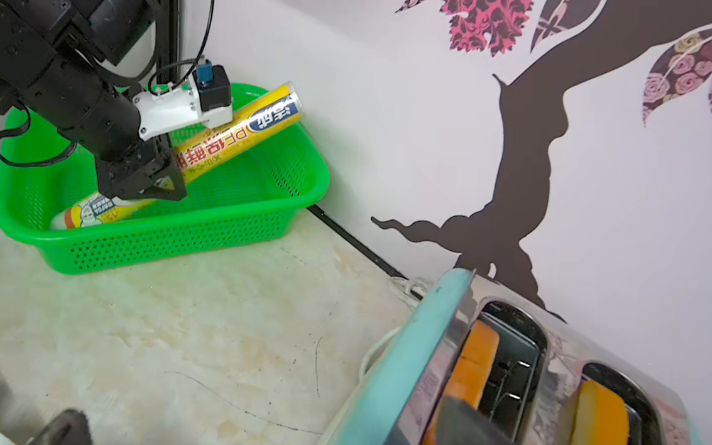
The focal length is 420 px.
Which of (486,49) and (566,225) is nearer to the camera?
(486,49)

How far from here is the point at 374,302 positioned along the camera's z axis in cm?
54.1

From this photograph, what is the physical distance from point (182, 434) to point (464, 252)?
14.58 inches

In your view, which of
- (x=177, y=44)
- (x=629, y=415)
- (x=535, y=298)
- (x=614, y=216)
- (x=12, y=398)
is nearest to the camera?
(x=629, y=415)

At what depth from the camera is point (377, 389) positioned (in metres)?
0.259

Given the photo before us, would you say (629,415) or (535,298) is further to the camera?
(535,298)

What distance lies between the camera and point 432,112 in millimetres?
513

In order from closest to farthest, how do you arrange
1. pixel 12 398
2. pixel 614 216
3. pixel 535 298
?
pixel 12 398, pixel 614 216, pixel 535 298

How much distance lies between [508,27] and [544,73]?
53mm

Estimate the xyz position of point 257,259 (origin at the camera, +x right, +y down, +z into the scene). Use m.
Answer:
(-0.127, 0.043, 0.528)

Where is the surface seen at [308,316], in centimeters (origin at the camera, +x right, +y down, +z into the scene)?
(-5.9, 10.0, 49.5)

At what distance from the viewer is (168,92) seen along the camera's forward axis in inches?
14.59

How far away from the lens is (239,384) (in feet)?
1.364

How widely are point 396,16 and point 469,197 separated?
0.692ft

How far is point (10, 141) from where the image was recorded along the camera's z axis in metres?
0.414

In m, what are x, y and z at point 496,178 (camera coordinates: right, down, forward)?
(0.146, -0.048, 0.505)

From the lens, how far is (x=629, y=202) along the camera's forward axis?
45.0 cm

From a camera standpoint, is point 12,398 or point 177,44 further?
point 177,44

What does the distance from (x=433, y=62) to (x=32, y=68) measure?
39.5 centimetres

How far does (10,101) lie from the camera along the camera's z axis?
10.61 inches

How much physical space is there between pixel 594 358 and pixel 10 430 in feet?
1.463

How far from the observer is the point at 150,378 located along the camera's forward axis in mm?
388

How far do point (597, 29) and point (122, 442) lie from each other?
0.527m
